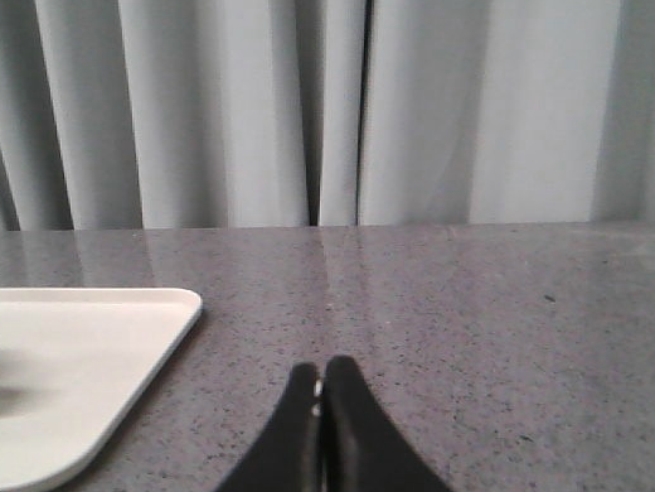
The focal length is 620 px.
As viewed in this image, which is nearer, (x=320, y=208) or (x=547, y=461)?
(x=547, y=461)

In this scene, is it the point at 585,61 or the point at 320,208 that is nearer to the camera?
the point at 585,61

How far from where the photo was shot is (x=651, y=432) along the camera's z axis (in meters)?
0.308

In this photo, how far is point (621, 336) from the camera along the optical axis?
1.318ft

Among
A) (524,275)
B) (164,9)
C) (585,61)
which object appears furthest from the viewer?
(164,9)

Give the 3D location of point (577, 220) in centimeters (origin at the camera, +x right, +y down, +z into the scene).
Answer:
(25.2, -2.6, 63.3)

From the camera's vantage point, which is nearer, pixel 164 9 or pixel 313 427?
pixel 313 427

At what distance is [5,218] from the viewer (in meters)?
0.725

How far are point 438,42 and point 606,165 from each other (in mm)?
204

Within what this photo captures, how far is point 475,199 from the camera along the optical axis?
2.207ft

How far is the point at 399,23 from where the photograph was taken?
0.585 metres

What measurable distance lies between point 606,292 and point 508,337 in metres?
0.109

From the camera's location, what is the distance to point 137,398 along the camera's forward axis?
13.67 inches

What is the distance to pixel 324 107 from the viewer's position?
62.3 cm

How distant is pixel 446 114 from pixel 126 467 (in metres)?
0.469

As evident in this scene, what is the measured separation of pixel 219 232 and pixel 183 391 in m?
0.311

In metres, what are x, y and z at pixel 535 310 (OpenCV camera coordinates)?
(0.147, 0.046, 0.442)

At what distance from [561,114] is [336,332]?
1.122 feet

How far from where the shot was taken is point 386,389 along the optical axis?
0.357 metres

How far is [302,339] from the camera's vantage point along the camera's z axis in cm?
41.9

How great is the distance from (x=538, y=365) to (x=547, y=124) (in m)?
0.323

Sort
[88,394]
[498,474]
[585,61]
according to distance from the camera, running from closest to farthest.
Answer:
[498,474] → [88,394] → [585,61]

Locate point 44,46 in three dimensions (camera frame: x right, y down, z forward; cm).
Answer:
(-29.4, -20.8, 64.4)
